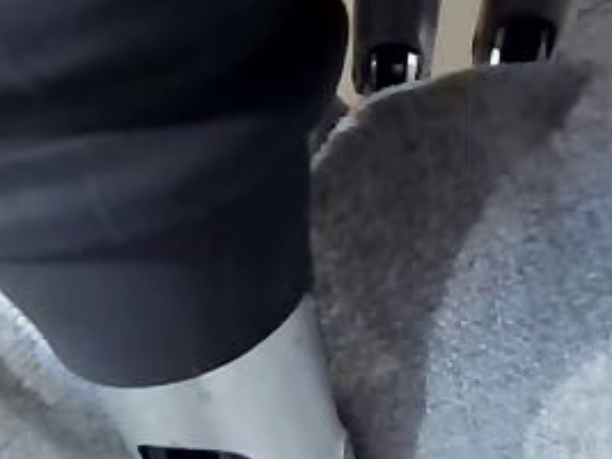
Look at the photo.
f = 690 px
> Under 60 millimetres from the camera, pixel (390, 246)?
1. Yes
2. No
2.
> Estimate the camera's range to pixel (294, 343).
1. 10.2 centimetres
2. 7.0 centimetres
2.
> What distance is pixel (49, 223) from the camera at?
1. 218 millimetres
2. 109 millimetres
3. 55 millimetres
3.
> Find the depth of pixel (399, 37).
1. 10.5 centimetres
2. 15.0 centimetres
2.
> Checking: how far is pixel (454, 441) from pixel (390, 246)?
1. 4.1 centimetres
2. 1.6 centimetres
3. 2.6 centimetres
3.
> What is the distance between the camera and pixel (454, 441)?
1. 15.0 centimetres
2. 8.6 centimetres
2.
